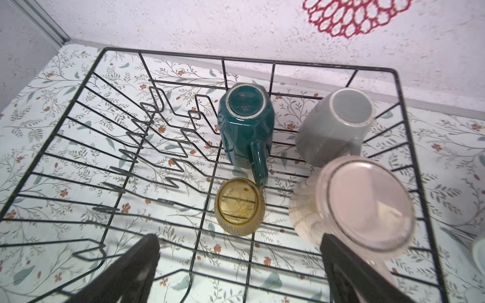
Prompt: Which direction, left or right, is a sideways-moving arm going if it passes over the grey mug @ (334,128) before the dark teal mug @ (246,112)?
[A] left [B] right
Response: A

Prompt: Would the NumPy slice img[:, :img.shape[1] // 2] include the grey mug @ (334,128)?
[A] no [B] yes
Response: A

